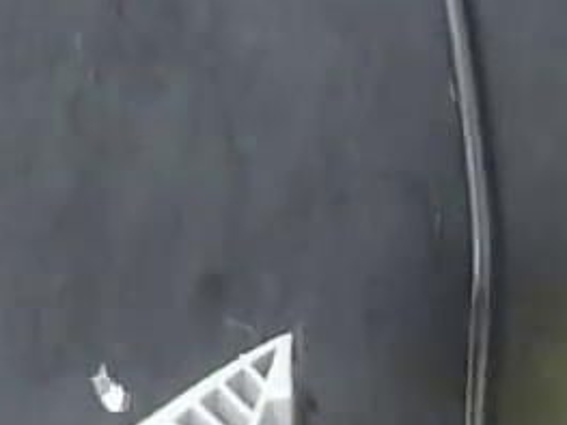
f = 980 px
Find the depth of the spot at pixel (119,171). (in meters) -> ~0.149 meters
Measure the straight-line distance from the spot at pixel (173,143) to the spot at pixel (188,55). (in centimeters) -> ~1.3 centimeters
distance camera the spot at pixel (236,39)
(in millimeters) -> ~145 millimeters
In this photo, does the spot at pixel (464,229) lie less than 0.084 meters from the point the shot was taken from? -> No
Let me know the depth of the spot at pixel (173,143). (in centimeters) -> ~14.8 centimeters
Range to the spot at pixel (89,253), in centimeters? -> ~15.1 centimeters
